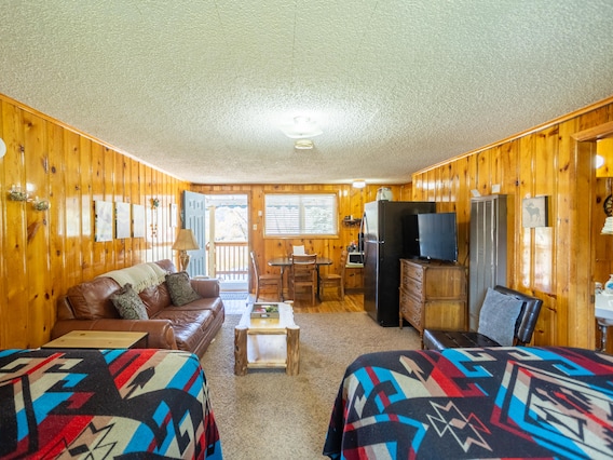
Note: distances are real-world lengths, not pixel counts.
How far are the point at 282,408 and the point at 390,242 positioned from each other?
2597mm

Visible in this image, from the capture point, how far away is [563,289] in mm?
2402

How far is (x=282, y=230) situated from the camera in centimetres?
620

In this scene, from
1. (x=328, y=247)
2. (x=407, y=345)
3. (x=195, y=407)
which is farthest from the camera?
(x=328, y=247)

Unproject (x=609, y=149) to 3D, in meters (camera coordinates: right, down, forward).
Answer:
(2.84, -0.76, 2.86)

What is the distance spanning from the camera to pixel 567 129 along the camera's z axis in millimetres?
2395

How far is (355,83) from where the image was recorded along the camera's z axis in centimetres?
178

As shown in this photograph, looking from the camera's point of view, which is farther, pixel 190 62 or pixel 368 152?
pixel 368 152

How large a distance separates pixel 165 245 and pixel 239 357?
2733 millimetres

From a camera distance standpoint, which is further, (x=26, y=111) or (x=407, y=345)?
(x=407, y=345)

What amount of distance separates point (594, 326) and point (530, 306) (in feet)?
1.51

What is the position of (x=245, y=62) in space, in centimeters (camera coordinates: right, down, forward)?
(-32, -88, 150)

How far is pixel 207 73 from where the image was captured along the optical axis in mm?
1614

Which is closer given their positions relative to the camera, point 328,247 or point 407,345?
point 407,345

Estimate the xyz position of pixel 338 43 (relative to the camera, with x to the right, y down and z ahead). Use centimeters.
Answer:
(15, -88, 137)

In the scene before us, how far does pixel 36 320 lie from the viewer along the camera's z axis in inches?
83.8

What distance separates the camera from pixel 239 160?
3.78m

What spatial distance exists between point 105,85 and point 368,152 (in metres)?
2.68

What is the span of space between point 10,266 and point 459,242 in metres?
4.40

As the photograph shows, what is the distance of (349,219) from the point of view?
20.2 feet

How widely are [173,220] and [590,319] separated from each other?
5.21 metres

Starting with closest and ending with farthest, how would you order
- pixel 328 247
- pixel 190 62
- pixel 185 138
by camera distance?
pixel 190 62 → pixel 185 138 → pixel 328 247

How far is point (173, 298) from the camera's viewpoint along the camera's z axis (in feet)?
11.3
